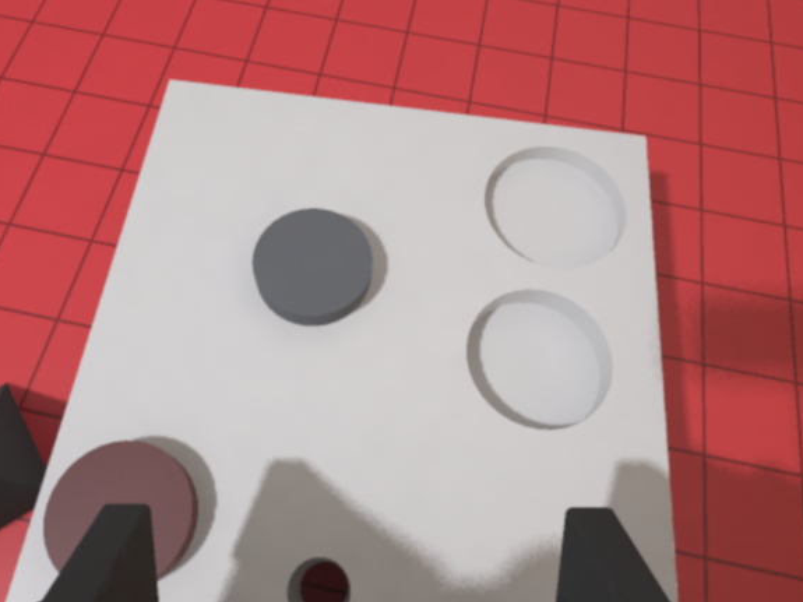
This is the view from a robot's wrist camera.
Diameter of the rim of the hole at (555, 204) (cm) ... 4.6
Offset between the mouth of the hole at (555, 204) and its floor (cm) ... 0.7
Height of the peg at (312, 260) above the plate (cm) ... 0.8
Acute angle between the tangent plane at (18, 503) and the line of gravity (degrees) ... 0
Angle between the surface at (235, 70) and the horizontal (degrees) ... 0
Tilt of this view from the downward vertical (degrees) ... 24
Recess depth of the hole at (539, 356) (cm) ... 1.1
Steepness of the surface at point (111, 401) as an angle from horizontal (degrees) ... 0
